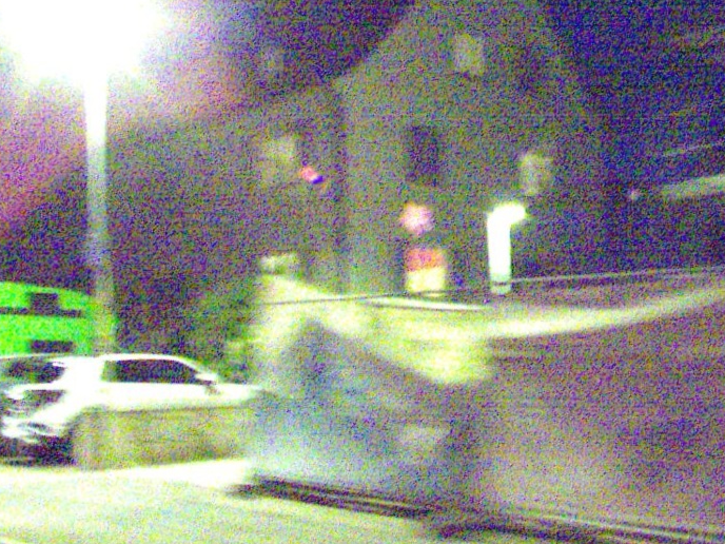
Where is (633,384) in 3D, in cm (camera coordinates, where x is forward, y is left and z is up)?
(726, -193, -77)

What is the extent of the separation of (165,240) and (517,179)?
980cm

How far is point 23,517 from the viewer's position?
10.9m

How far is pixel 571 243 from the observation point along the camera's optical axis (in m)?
28.5

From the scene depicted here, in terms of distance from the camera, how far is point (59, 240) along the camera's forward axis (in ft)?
97.5

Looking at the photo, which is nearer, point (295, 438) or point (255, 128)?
point (295, 438)

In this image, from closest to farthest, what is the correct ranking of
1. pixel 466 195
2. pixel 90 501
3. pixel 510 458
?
pixel 510 458, pixel 90 501, pixel 466 195

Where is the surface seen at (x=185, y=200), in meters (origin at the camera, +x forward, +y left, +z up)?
(29.40, 4.54, 1.80)

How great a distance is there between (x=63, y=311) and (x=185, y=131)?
7.45 meters

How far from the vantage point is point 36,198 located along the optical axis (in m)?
30.0

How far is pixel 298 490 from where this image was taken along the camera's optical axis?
35.5 feet

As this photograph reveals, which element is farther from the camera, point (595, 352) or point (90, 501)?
point (90, 501)

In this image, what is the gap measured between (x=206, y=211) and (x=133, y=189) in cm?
405

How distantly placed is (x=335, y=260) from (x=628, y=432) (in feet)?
56.2

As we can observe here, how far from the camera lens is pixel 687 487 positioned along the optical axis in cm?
686

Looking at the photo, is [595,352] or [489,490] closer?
[595,352]

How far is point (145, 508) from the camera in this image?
10558 millimetres

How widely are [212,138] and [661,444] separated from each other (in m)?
22.6

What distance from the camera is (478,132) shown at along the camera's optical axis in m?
26.7

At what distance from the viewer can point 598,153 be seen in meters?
29.6

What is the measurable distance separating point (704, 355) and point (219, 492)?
630cm

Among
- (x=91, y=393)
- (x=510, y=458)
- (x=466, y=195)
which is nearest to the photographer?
(x=510, y=458)

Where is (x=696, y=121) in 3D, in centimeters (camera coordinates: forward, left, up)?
(1346, -439, 194)
